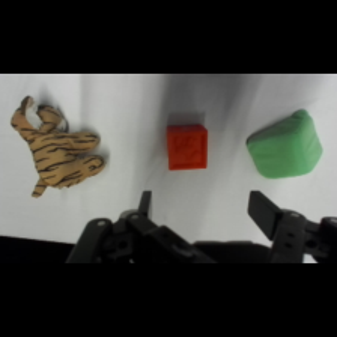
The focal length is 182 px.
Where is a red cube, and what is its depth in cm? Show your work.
Location: (187, 146)
Opposite edges: (167, 147), (206, 147)
Size in the image = 206 - 167 = 39 px
True size ≈ 5.6 cm
Depth = focal length * true size / size in the image = 182 * 5.6 / 39 = 26.1 cm
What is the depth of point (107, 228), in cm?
9.8
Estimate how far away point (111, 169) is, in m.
0.330
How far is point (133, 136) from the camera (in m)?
0.307
